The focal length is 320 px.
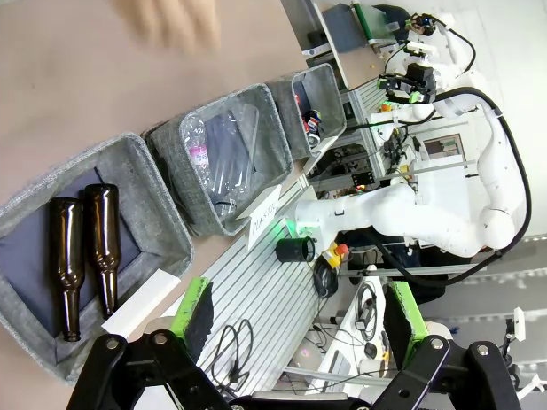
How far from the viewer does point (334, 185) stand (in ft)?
8.027

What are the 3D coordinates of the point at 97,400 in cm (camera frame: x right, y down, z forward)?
(-4.9, 5.3, 6.7)

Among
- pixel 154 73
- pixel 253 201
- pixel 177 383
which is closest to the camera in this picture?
pixel 177 383

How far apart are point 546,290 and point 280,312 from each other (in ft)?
10.270

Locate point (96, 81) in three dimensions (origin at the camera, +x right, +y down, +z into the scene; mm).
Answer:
(-298, -209, 456)

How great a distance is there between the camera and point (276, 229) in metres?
1.042

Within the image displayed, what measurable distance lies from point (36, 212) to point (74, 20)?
1.092 feet

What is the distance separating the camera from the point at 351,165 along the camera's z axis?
7.827 ft

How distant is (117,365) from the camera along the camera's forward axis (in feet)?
0.269

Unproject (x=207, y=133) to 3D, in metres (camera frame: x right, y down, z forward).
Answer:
(-0.136, -0.149, 0.648)

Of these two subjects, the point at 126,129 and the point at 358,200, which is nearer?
the point at 126,129

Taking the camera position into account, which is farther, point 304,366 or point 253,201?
point 304,366

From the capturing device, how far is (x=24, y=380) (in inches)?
11.92

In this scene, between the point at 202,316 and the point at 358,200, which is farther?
the point at 358,200

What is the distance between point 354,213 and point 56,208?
84.7cm

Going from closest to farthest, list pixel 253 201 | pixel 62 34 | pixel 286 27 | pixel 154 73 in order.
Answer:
pixel 62 34
pixel 154 73
pixel 253 201
pixel 286 27

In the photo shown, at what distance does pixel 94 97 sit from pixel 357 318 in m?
1.150

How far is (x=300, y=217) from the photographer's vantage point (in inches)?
43.49

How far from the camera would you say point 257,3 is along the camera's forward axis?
33.64 inches

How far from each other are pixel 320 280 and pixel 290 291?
0.569 feet

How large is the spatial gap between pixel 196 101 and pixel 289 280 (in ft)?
2.198

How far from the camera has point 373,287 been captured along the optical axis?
4.422 feet

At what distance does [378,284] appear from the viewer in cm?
138.1
